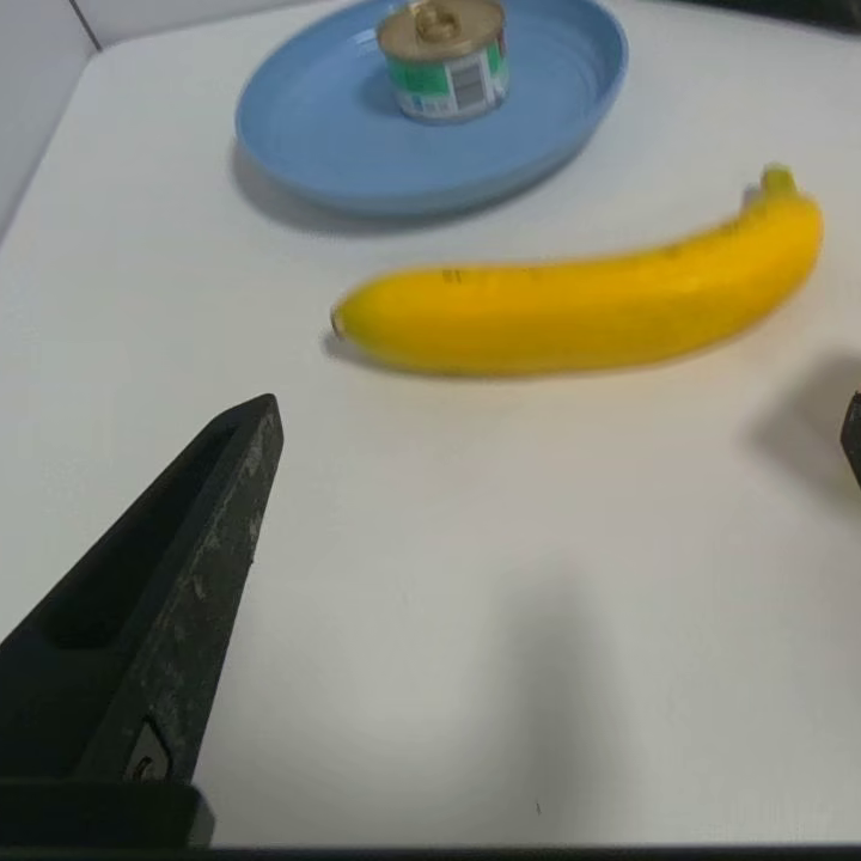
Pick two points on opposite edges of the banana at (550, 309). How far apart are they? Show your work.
True size ≈ 17.0 cm
Edge pixels: (375, 359), (822, 233)
Size in the image = √((822 - 375)² + (359 - 233)²) = 464 px
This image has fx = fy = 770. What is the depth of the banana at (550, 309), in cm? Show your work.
Distance = focal length × true size / size in the image = 770 × 17.0 / 464 = 28.2 cm
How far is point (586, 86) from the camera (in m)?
0.396
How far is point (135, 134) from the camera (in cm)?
45.2
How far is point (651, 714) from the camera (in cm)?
21.4
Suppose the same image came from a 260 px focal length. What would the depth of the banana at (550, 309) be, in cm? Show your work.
Distance = focal length × true size / size in the image = 260 × 17.0 / 464 = 9.5 cm
